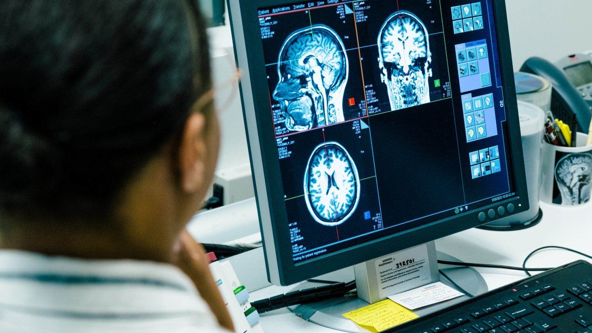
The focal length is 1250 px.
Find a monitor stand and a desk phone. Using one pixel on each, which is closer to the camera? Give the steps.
Monitor stand: pixel (353, 301), depth ~ 154.8 cm
Desk phone: pixel (584, 97), depth ~ 202.4 cm
Compare the depths: 154.8 < 202.4
Closer: monitor stand
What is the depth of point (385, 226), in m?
1.507
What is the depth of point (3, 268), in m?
1.012
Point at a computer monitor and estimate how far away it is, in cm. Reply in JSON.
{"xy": [377, 112], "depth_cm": 149.3}
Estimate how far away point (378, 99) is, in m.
1.493
